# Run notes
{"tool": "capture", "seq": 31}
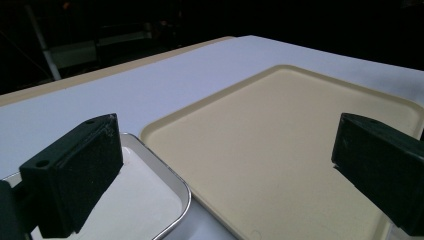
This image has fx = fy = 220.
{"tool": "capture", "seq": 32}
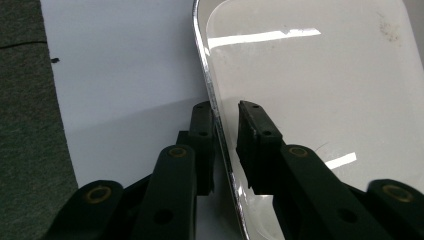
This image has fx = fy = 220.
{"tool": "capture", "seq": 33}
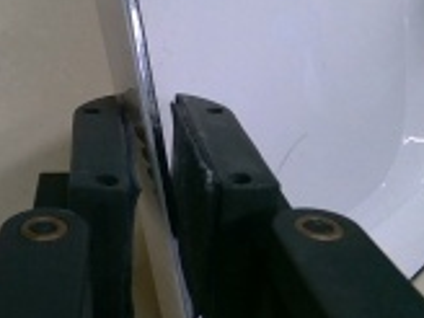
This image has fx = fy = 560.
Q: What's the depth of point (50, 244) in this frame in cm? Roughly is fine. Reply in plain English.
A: I'd estimate 7 cm.
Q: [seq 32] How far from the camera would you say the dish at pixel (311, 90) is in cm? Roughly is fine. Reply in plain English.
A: That's 12 cm.
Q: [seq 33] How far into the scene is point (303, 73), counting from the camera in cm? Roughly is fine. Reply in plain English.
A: About 15 cm.
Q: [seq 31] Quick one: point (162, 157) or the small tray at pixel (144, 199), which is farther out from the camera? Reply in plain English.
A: Point (162, 157), it's more distant.
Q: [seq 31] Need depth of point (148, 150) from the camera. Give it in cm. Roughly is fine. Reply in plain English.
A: Looks like 24 cm.
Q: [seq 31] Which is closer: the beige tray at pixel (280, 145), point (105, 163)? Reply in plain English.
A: Point (105, 163) is closer.
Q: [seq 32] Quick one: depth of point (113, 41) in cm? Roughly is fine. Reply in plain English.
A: It's about 10 cm away.
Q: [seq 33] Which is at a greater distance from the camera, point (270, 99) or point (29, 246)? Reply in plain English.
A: Point (270, 99) sits farther back.
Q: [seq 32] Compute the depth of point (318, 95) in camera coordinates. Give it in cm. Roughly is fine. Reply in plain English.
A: Close to 12 cm.
